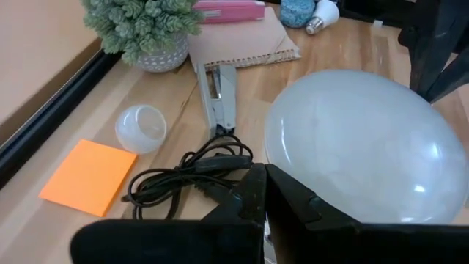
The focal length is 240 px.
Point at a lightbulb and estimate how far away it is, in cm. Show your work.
Location: (326, 15)
Edges: (313, 14), (331, 23)
Size in pixels = sqrt((331 - 313)^2 + (23 - 14)^2) = 20 px
True size: about 3.8 cm
Distance from the camera = focal length * true size / size in pixels = 240 * 3.8 / 20 = 45.6 cm
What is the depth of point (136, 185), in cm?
26.3
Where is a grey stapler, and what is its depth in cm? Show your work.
Location: (218, 105)
Edges: (202, 101), (235, 96)
Size in pixels = sqrt((235 - 202)^2 + (101 - 96)^2) = 33 px
True size: about 4.3 cm
Distance from the camera = focal length * true size / size in pixels = 240 * 4.3 / 33 = 31.3 cm
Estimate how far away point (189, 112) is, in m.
0.325
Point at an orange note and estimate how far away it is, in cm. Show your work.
Location: (82, 187)
Edges: (71, 207), (105, 145)
Size in pixels = sqrt((105 - 71)^2 + (207 - 145)^2) = 71 px
True size: about 7.5 cm
Distance from the camera = focal length * true size / size in pixels = 240 * 7.5 / 71 = 25.4 cm
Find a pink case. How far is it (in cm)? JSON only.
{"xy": [242, 12], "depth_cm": 42.2}
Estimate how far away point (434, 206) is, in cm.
10.6
